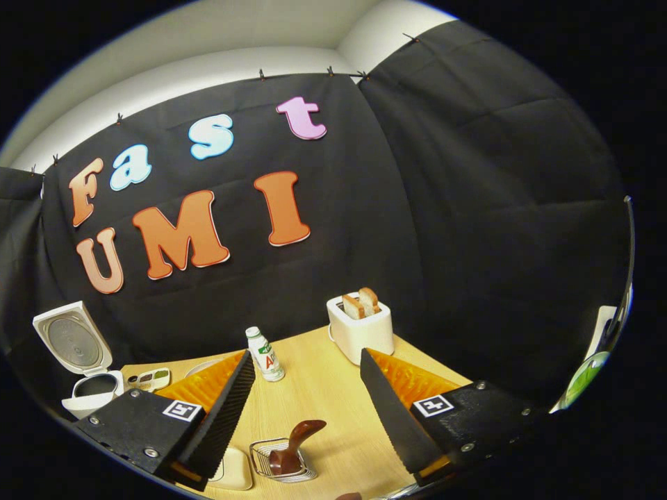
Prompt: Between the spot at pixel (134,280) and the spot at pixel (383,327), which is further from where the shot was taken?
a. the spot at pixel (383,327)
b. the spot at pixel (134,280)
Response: b

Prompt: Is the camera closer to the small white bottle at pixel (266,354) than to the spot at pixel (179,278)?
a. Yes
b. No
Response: a

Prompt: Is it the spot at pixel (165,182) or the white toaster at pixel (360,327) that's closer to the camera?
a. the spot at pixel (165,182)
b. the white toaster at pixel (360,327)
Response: b

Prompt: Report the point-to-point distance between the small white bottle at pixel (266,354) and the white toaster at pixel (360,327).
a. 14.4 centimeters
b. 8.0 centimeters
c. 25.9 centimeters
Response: c

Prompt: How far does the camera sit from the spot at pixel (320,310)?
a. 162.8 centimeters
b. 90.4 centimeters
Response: b

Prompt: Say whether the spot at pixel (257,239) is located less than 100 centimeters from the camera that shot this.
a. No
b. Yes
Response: b

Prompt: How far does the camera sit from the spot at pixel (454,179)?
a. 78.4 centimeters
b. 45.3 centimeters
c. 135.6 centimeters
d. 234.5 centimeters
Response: a

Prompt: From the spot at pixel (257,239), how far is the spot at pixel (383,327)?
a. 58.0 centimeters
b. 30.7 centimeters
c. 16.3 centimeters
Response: a

